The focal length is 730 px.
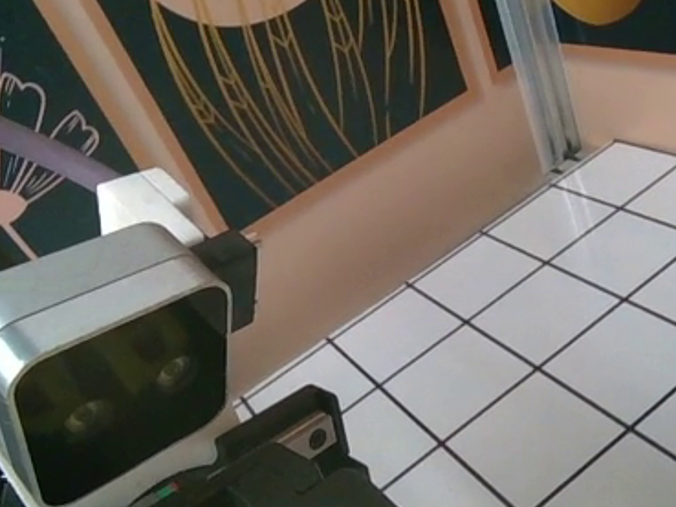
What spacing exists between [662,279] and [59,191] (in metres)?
0.523

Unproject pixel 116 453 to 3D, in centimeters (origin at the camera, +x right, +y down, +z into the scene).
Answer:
(-4.2, 3.8, 13.8)

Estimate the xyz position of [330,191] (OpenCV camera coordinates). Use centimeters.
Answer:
(-0.6, -6.4, 76.6)

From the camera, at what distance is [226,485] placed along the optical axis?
0.166 meters

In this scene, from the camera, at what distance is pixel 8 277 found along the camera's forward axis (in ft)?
0.413

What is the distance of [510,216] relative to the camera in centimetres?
76.7

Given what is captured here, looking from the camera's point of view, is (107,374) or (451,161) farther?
(451,161)

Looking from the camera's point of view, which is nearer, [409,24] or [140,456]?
[140,456]

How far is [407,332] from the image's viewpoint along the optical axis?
67.8 centimetres

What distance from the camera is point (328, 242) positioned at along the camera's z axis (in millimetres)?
779

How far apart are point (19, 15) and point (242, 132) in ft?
0.670

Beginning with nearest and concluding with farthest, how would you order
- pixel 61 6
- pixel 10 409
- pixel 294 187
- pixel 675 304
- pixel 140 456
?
1. pixel 10 409
2. pixel 140 456
3. pixel 675 304
4. pixel 61 6
5. pixel 294 187

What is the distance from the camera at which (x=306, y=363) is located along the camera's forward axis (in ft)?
2.302

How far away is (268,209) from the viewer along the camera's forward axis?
74.3cm

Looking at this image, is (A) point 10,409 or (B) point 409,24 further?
(B) point 409,24

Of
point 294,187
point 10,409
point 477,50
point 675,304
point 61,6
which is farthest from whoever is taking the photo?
point 477,50

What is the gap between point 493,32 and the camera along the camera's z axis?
802 millimetres

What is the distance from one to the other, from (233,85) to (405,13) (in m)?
0.196

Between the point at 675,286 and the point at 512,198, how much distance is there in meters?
0.316

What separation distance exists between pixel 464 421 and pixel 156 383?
0.452m

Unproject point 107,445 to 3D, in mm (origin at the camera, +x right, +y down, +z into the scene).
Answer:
(-42, 36, 135)

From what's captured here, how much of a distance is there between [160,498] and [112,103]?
542 millimetres

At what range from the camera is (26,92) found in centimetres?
61.9
